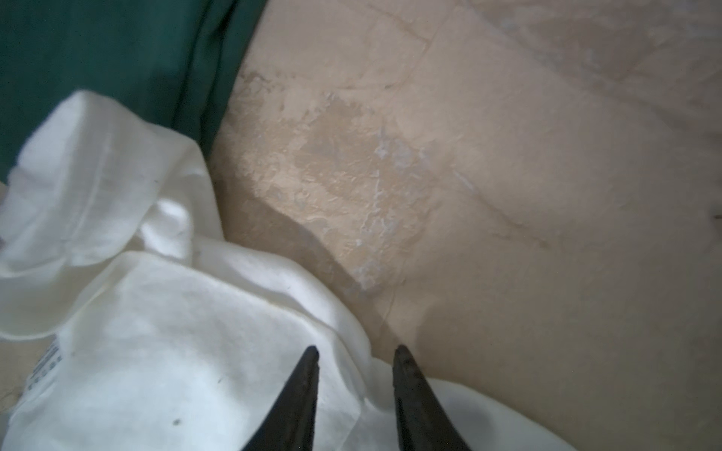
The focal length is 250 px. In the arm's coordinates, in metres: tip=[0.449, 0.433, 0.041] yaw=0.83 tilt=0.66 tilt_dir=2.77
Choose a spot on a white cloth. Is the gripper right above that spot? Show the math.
White cloth: pixel (184, 320)
Where the gripper would land: (357, 364)
Error right in the image ≈ -0.066 m
Error up in the image ≈ 0.016 m
Image right, in the arm's axes = (cos(yaw), sin(yaw)) = (cos(0.83), sin(0.83)) = (0.675, 0.738)
Image up, in the arm's axes = (-sin(yaw), cos(yaw)) = (-0.738, 0.675)
Move = error right * image right + error up * image up = -0.066 * (0.675, 0.738) + 0.016 * (-0.738, 0.675) = (-0.056, -0.038) m
New position = tip + move = (0.449, 0.433) + (-0.056, -0.038) = (0.393, 0.395) m
Length of the move = sqrt((-0.056)^2 + (-0.038)^2) = 0.068 m
Lined up (within 0.02 m)? 0.068 >= 0.02, so no
